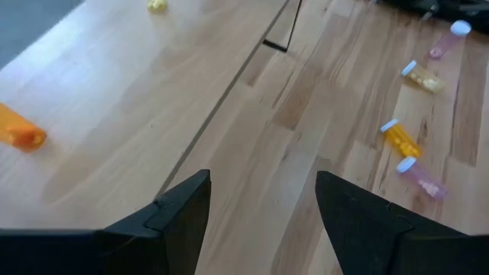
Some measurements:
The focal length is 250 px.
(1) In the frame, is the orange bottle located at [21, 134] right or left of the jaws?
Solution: left
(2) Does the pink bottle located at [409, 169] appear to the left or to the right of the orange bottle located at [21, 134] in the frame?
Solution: right
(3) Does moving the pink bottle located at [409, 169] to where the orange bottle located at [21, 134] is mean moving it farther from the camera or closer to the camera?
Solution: closer
